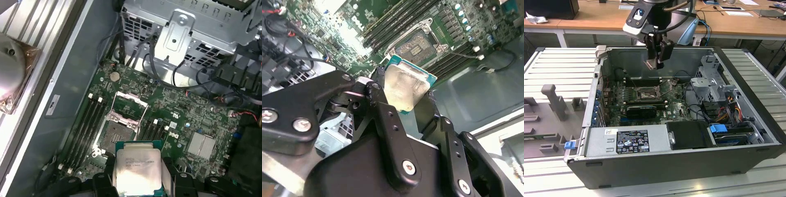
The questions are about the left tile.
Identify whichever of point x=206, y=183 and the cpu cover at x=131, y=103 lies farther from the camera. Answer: The cpu cover at x=131, y=103.
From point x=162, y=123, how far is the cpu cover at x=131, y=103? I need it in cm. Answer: 7.3cm.
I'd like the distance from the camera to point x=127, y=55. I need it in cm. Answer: 35.4cm.
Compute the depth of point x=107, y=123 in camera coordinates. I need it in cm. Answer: 32.5cm.
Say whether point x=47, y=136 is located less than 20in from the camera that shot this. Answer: Yes.
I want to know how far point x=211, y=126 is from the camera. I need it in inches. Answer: 12.7in.
